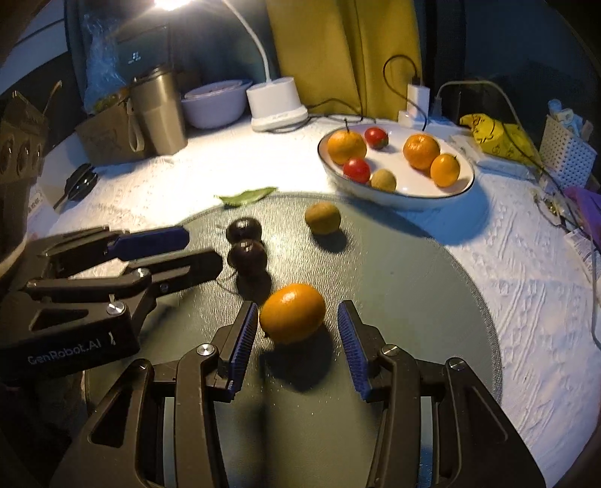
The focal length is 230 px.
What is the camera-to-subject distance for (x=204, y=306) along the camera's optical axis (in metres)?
0.15

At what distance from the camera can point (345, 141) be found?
220mm

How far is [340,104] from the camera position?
0.39 meters

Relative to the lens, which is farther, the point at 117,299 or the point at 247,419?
the point at 247,419

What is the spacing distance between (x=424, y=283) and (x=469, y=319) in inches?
1.69

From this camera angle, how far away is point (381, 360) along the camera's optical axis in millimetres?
72

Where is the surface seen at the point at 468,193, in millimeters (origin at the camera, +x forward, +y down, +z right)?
(206, -60, 195)

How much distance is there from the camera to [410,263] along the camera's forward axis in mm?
155

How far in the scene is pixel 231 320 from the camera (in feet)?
0.46

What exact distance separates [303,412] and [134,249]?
0.14 metres

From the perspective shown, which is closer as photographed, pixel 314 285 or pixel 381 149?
pixel 314 285

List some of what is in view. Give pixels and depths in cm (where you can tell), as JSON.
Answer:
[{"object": "yellow-brown fruit", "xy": [322, 217], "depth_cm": 16.6}, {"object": "white plate", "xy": [397, 193]}, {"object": "white bowl", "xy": [213, 103], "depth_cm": 33.5}, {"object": "steel tumbler", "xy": [160, 112], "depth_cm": 28.0}, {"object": "round grey mat", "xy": [394, 285], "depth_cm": 14.6}, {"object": "yellow bag", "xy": [492, 135]}]

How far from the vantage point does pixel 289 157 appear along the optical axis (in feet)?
0.93

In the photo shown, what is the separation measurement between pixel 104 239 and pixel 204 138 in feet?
1.09

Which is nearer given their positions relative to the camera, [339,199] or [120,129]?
[339,199]

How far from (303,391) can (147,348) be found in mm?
113

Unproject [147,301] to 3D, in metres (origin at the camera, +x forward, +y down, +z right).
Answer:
(0.081, 0.024, -0.063)

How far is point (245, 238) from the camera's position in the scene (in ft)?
0.54
